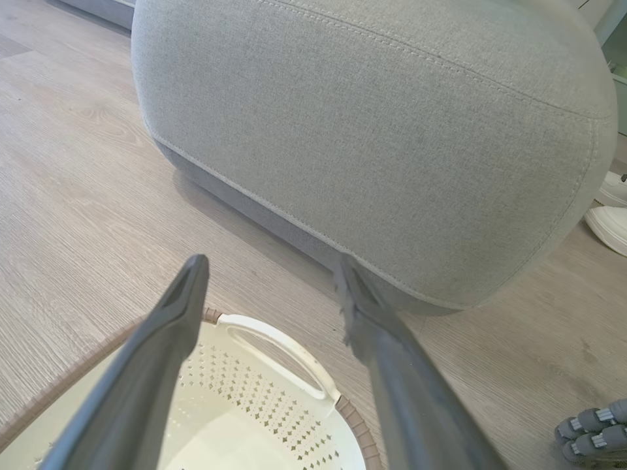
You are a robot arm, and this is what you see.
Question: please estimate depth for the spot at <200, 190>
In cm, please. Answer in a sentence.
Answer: The distance from the camera to the spot at <200, 190> comes out to 58.2 centimetres.

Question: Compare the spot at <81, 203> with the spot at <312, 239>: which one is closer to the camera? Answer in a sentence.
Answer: Of the spot at <81, 203> and the spot at <312, 239>, the one in front from the camera's view is the spot at <312, 239>.

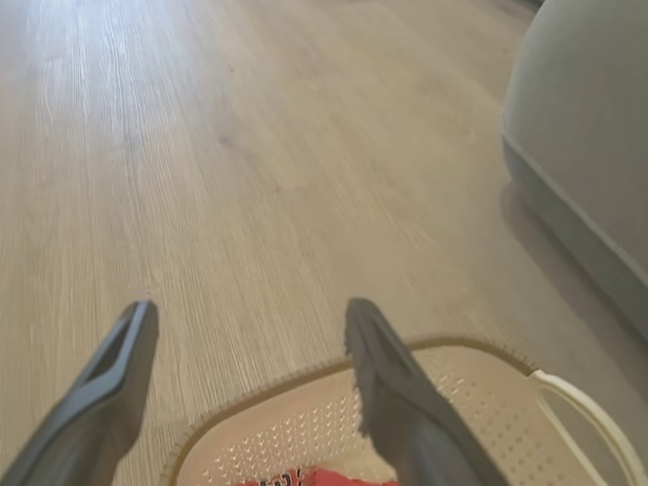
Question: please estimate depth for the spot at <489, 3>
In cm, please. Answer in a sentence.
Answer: The distance from the camera to the spot at <489, 3> comes out to 118.7 centimetres.

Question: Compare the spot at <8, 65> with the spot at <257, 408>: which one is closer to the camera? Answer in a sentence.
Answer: Of the spot at <8, 65> and the spot at <257, 408>, the one in front from the camera's view is the spot at <257, 408>.

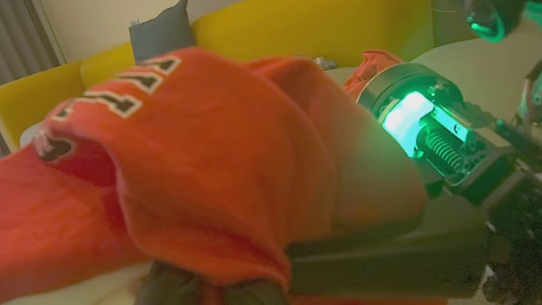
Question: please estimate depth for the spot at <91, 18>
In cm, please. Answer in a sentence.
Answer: The distance from the camera to the spot at <91, 18> comes out to 306.2 centimetres.

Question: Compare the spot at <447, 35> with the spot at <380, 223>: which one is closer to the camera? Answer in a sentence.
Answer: Of the spot at <447, 35> and the spot at <380, 223>, the one in front from the camera's view is the spot at <380, 223>.

